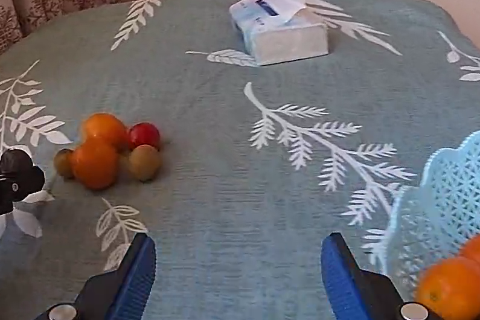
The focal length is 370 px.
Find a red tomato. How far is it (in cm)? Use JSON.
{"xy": [143, 133], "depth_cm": 31.0}
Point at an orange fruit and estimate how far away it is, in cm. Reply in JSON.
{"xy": [451, 288], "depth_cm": 14.0}
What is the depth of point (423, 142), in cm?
29.0
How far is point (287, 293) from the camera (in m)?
0.201
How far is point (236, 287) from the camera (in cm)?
20.8
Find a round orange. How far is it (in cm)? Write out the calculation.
Pixel: (93, 160)
Edge pixels: (80, 182), (110, 145)
Span in pixels = √((110 − 80)² + (182 − 145)²) = 48 px
Real span ≈ 3.8 cm
Distance from the camera = focal length × real span ÷ span in pixels = 370 × 3.8 ÷ 48 = 29.3 cm
